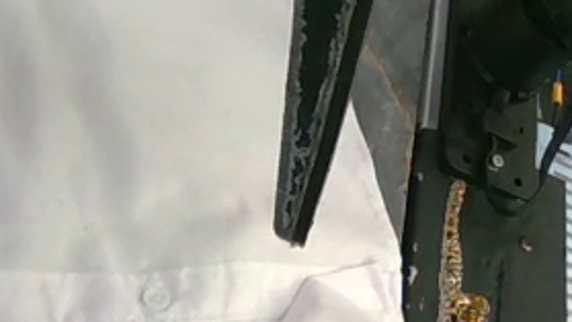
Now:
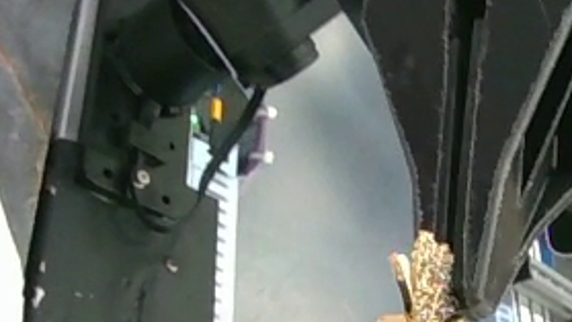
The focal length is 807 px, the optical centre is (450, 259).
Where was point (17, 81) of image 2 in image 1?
[386, 78]
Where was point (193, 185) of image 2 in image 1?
[538, 166]
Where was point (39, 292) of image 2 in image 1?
[413, 270]
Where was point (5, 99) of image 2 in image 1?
[378, 95]
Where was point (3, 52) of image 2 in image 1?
[374, 53]
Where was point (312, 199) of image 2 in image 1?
out of view
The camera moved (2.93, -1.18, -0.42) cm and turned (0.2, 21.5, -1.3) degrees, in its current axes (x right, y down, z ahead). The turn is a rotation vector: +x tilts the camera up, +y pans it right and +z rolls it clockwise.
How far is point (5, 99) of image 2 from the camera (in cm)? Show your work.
Match in image 1: (378, 95)
Lens distortion: too large to triangulate
Depth ≈ 43.0 cm
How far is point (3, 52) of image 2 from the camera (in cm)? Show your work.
Match in image 1: (374, 53)
Lens distortion: too large to triangulate
Depth ≈ 43.8 cm
